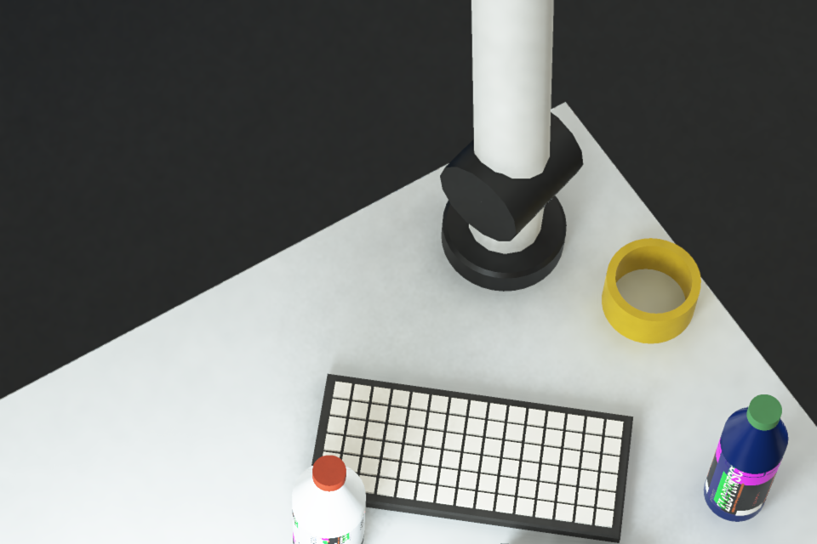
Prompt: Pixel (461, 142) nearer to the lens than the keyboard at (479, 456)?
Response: No

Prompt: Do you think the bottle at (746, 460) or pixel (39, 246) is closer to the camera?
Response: The bottle at (746, 460)

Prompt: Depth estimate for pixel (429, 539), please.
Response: 2.36 metres

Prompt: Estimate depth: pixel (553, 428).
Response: 2.41 metres

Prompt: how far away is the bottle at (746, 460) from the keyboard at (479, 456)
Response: 0.27 metres

